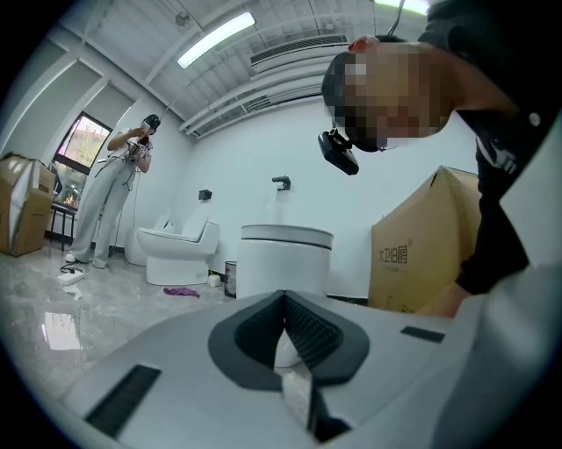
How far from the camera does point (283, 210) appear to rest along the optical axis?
1.236 m

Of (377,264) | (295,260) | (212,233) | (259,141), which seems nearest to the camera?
(295,260)

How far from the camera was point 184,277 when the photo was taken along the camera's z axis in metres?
0.970

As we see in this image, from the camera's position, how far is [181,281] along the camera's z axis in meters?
0.937

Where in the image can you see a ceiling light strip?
(217, 39)

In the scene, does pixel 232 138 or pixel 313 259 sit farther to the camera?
pixel 232 138

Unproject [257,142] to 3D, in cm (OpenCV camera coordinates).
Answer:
(-32.9, -110.8, 158.1)

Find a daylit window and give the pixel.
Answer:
[83, 141]

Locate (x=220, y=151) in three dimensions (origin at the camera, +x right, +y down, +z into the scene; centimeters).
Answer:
(-97.5, -118.0, 183.0)

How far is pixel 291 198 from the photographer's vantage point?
1.237m

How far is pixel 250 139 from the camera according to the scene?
1.647m

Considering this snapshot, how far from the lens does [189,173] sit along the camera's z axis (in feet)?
6.673

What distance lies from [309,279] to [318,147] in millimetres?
1378

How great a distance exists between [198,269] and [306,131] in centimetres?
188.5

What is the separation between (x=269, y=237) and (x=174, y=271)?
1.092 m

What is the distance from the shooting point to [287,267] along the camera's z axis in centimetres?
32.2

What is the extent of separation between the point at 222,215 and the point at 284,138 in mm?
1196

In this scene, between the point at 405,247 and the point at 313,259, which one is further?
the point at 405,247

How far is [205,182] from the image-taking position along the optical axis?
5.774ft
